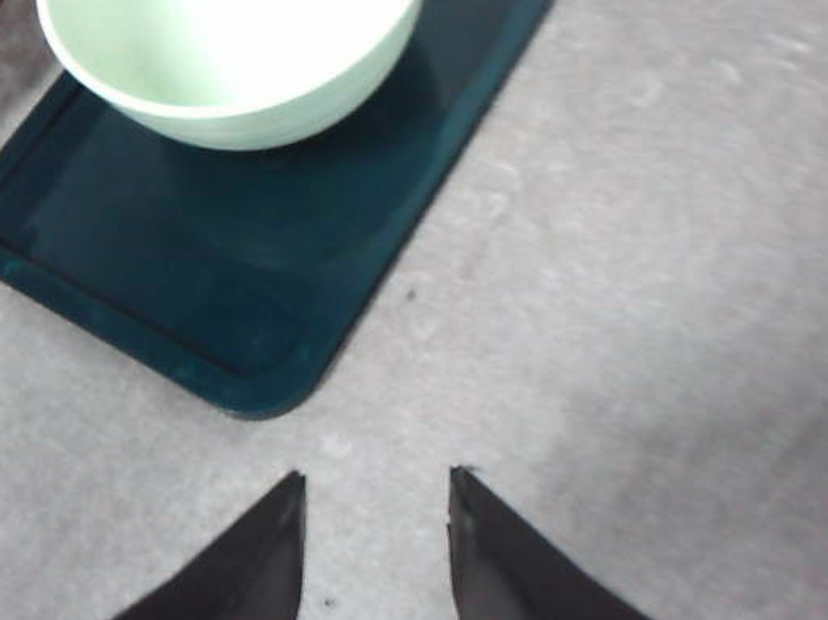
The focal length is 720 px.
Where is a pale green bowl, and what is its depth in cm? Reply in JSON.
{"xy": [230, 43], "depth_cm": 28.8}
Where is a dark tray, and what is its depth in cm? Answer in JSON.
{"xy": [227, 267], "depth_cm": 26.7}
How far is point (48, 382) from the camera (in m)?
0.264
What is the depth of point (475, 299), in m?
0.255
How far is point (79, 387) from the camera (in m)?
0.262
